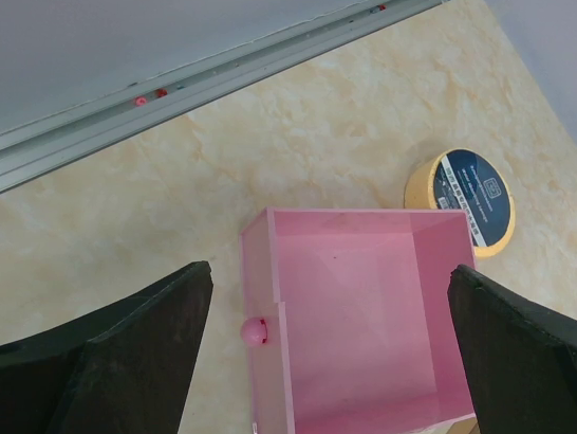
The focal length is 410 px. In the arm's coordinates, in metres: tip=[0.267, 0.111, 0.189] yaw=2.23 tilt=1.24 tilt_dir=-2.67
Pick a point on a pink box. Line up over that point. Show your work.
Pink box: at (355, 363)
Going straight down, the gripper lands at: (216, 316)
Error right in the image ≈ 0.112 m
Error up in the image ≈ -0.032 m
Image right, in the arm's axes = (cos(yaw), sin(yaw)) = (cos(2.23), sin(2.23)) = (-0.612, 0.790)
Image up, in the arm's axes = (-sin(yaw), cos(yaw)) = (-0.790, -0.612)
Move = error right × image right + error up × image up = 0.112 × (-0.612, 0.790) + (-0.032) × (-0.790, -0.612) = (-0.043, 0.108) m
New position = tip + move = (0.267, 0.111) + (-0.043, 0.108) = (0.224, 0.219) m
Distance to move = √((-0.043)² + 0.108²) = 0.116 m
Lined up before moving (within 0.02 m)? 0.116 ≥ 0.02, so no
